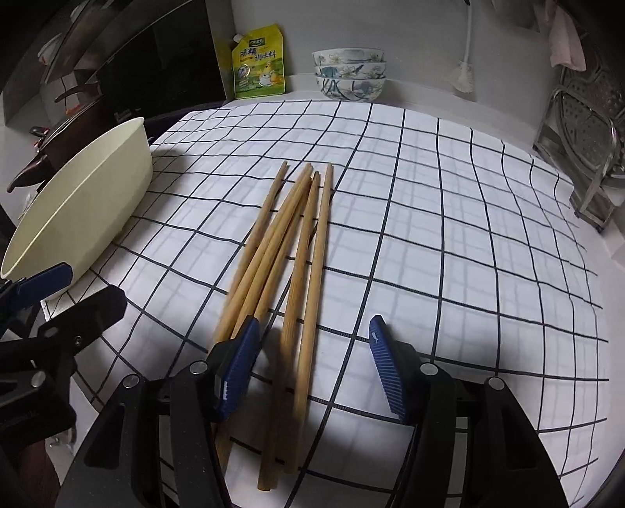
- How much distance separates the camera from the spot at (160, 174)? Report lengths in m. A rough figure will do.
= 0.25
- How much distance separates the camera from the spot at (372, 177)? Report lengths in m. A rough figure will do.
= 0.20
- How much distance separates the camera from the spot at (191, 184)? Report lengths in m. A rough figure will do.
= 0.23
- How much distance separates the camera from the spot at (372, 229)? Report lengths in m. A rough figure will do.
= 0.17
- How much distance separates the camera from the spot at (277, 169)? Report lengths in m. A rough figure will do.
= 0.22
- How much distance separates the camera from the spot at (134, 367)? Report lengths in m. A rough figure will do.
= 0.12
